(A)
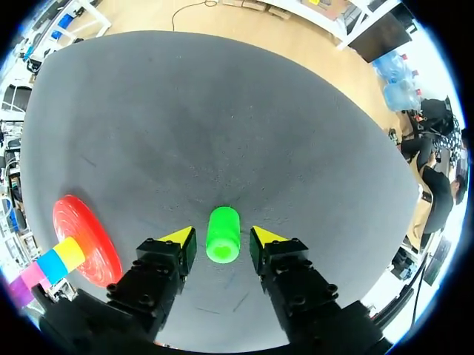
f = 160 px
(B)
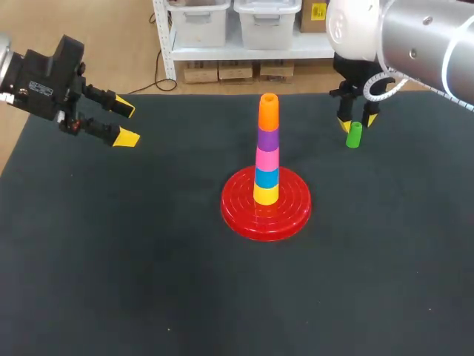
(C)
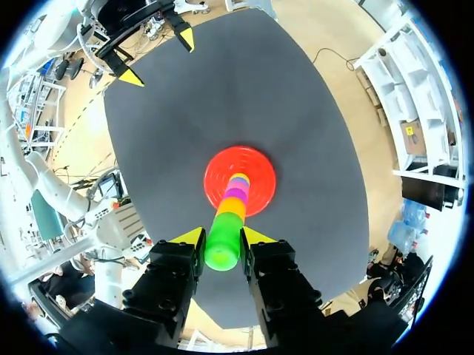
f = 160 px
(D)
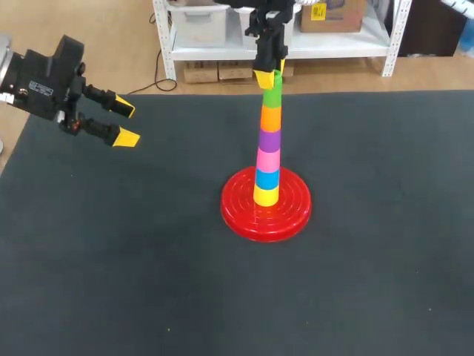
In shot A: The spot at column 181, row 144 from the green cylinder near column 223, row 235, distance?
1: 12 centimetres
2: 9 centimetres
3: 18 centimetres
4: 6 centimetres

2

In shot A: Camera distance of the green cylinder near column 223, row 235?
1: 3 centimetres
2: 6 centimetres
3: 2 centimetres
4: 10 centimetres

4

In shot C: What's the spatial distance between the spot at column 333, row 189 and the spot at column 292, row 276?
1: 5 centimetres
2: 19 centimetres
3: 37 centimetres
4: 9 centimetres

3

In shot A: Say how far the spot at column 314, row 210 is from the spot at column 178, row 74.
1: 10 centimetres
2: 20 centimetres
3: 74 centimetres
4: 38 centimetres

2

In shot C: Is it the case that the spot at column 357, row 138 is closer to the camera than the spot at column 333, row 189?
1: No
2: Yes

1

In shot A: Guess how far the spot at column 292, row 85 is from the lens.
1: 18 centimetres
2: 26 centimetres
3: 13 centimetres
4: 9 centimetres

3

